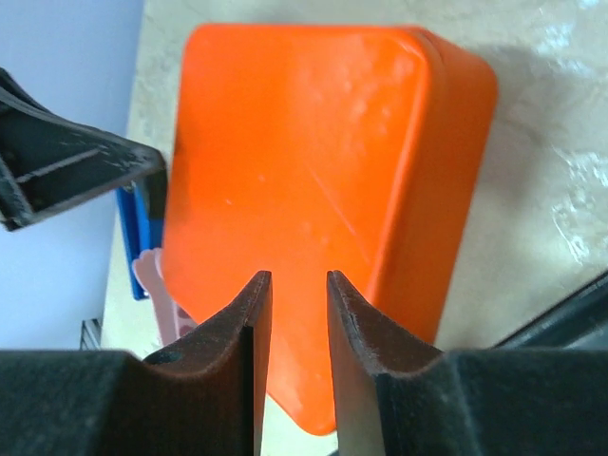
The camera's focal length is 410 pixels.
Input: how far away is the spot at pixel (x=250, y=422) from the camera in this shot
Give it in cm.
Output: about 8.8 centimetres
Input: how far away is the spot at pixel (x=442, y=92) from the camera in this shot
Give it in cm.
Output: about 16.0 centimetres
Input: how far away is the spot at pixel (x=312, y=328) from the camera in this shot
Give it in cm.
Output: about 19.8 centimetres
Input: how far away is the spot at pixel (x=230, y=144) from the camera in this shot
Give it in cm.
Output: about 23.0 centimetres
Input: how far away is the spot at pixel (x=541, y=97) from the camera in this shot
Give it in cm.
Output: about 18.1 centimetres
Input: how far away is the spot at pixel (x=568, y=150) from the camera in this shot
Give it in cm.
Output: about 17.5 centimetres
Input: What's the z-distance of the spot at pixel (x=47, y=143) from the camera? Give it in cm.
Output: about 24.1 centimetres
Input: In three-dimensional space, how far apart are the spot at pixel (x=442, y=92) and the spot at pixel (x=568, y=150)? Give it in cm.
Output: about 6.4 centimetres
